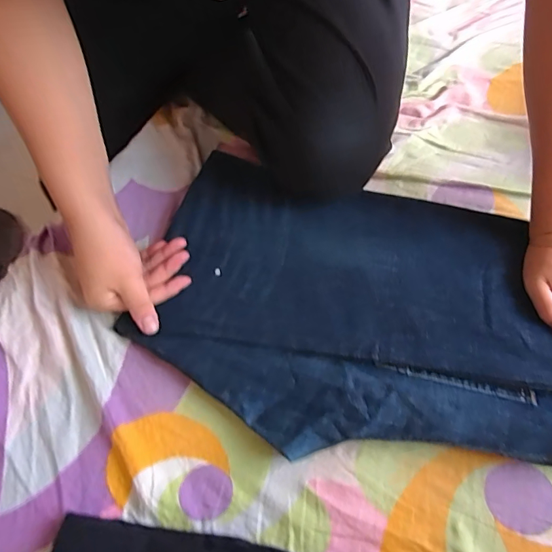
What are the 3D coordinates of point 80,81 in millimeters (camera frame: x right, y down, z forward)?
(-178, -185, 427)

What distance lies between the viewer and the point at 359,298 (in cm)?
40.8

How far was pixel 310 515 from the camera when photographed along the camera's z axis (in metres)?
0.343

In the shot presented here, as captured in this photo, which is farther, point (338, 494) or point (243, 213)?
point (243, 213)

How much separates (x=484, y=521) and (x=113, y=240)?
1.334 ft

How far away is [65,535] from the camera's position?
35.5 cm

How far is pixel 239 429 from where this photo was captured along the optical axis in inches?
15.34

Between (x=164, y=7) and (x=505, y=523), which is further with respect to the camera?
(x=164, y=7)

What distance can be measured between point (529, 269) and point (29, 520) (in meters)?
0.486

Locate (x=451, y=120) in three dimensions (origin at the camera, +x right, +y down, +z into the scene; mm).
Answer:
(233, -206, 513)

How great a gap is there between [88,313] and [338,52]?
1.166ft

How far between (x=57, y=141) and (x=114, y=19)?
0.837 feet

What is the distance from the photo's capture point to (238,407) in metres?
0.378

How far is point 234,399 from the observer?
1.254 ft

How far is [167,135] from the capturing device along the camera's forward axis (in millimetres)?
562

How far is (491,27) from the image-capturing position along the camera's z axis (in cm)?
59.1

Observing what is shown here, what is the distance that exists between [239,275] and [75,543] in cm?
24.9

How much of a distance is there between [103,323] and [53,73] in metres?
0.234

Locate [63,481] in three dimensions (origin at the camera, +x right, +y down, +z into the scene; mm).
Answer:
(-172, 172, 389)

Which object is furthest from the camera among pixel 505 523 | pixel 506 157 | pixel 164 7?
pixel 164 7

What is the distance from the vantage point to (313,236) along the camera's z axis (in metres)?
0.451

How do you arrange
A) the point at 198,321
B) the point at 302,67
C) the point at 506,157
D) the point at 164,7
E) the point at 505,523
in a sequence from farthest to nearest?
the point at 164,7, the point at 506,157, the point at 198,321, the point at 302,67, the point at 505,523

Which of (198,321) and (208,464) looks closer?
(208,464)
